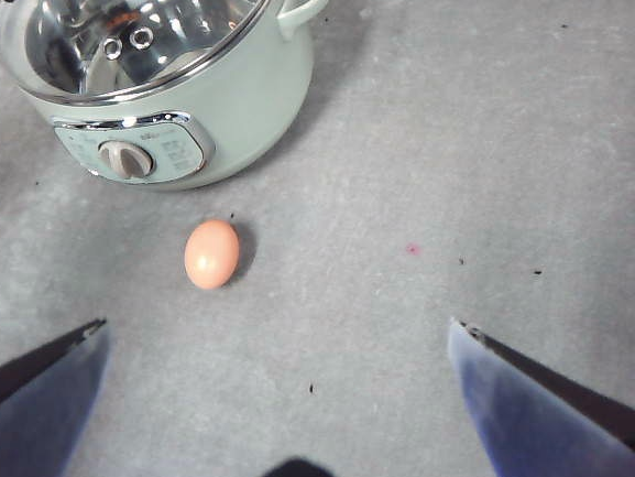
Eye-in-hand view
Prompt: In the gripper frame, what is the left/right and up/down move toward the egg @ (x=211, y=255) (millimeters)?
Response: Shift 61 mm left and 80 mm down.

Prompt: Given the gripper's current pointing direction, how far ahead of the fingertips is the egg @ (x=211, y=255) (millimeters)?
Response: Around 238 mm forward.

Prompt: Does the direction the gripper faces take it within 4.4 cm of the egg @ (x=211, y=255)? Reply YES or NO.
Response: NO

